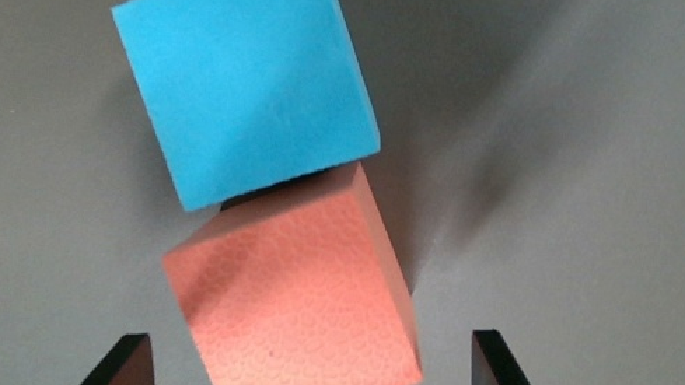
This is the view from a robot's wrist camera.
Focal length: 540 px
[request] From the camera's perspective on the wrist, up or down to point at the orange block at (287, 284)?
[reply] Up
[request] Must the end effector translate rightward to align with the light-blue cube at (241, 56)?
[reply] Nope
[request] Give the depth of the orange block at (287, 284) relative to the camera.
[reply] Approximately 151 millimetres
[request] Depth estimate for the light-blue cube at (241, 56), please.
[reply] Approximately 145 millimetres
